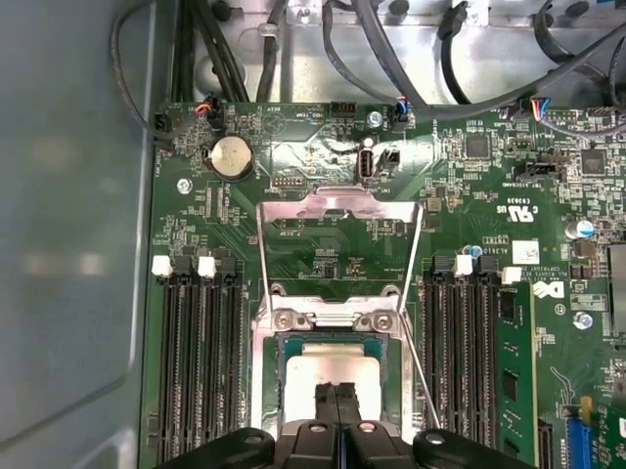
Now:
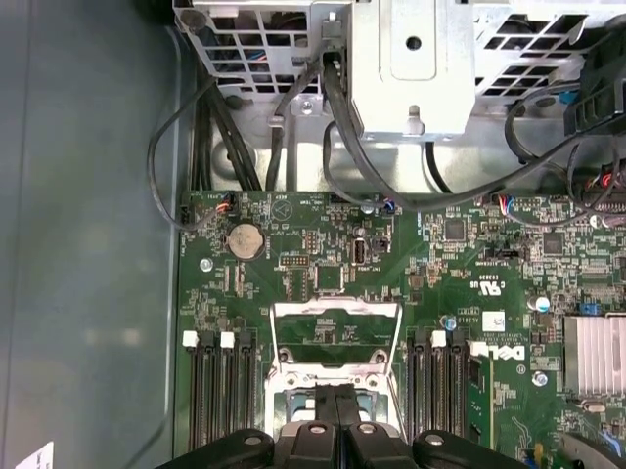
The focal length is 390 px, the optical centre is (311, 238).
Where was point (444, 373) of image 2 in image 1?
[469, 311]
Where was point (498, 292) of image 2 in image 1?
[530, 218]
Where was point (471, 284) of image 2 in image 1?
[498, 209]
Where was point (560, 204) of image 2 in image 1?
[600, 118]
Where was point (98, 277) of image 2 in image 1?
[28, 136]
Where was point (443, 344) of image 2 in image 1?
[469, 271]
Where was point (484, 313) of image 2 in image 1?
[514, 242]
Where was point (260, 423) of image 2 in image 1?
[247, 375]
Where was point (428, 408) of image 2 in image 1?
[450, 356]
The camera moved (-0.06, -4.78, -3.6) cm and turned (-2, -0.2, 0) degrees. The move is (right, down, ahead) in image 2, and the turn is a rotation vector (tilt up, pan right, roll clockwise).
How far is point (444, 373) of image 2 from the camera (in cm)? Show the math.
In image 1: (469, 311)
Lens distortion: small
With the camera's turn undone = (469, 311) rotated by (2, 0.2, 0) degrees = (470, 297)
Shift in y = 297 − 373 = -76 px
Pixels from centre = 297 − 238 = 59 px
Depth = (focal length × move down − pixels from centre × move ahead) / shift = (390 × (-4.78) − 59 × (-3.6)) / (-76) = (-1864.2 − (-212.4)) / (-76) = -1651.8 / (-76) = 21.7 cm
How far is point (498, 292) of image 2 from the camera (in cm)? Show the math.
In image 1: (530, 218)
Lens distortion: small
With the camera's turn undone = (530, 218) rotated by (2, 0.2, 0) degrees = (532, 204)
Shift in y = 204 − 292 = -88 px
Pixels from centre = 204 − 238 = -34 px
Depth = (focal length × move down − pixels from centre × move ahead) / shift = (390 × (-4.78) − (-34) × (-3.6)) / (-88) = (-1864.2 − 122.4) / (-88) = -1986.6 / (-88) = 22.6 cm
